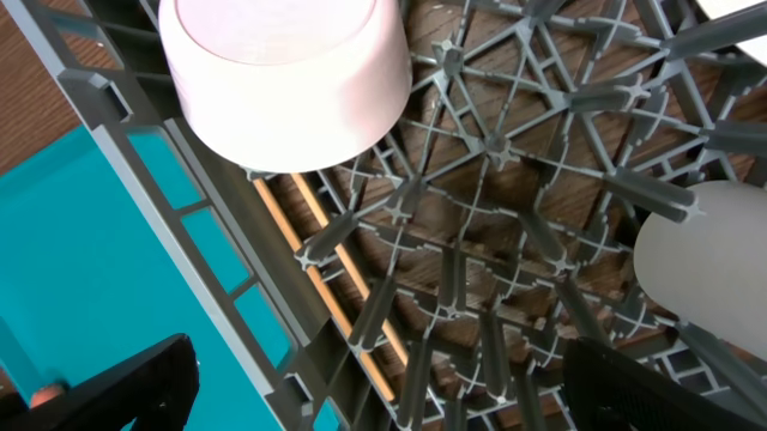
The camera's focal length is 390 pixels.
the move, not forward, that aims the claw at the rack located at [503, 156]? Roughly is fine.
Right by 3 inches and up by 0 inches.
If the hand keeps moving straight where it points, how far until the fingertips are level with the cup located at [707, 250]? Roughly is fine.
3 inches.
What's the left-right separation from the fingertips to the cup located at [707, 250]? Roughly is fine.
Right by 6 inches.
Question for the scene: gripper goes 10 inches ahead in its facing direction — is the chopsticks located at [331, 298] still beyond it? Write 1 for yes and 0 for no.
0
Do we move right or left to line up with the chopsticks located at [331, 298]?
Left.
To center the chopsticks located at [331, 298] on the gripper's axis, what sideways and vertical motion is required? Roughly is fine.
Left by 1 inch and down by 4 inches.
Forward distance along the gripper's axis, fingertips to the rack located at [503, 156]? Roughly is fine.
6 inches.
